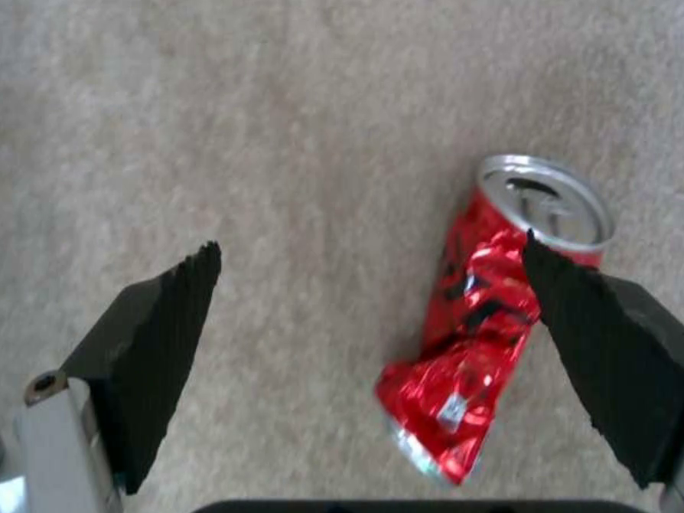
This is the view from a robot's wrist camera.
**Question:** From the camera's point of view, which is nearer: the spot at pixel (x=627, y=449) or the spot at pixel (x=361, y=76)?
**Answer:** the spot at pixel (x=627, y=449)

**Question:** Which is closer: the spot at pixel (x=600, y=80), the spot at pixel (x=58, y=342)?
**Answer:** the spot at pixel (x=600, y=80)

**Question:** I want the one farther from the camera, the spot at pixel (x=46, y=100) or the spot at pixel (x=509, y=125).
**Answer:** the spot at pixel (x=46, y=100)

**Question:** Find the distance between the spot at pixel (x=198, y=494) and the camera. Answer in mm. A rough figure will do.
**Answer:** 294 millimeters

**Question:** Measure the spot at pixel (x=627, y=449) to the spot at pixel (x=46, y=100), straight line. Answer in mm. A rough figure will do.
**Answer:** 312 millimeters

